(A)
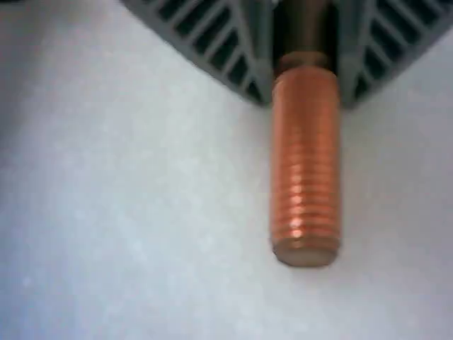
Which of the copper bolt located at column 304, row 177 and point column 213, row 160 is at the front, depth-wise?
the copper bolt located at column 304, row 177
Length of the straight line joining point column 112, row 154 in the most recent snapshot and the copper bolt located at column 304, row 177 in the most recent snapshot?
about 59 mm
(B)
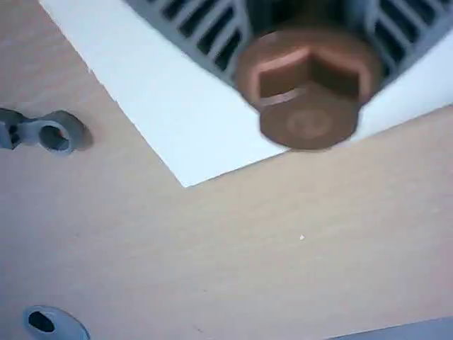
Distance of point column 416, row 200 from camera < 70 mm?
no
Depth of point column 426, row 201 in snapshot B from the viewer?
about 160 mm
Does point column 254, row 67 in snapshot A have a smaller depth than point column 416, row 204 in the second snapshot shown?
yes
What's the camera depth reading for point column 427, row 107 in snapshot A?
about 95 mm
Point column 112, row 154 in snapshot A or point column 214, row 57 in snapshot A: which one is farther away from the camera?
point column 112, row 154 in snapshot A
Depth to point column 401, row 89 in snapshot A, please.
about 91 mm
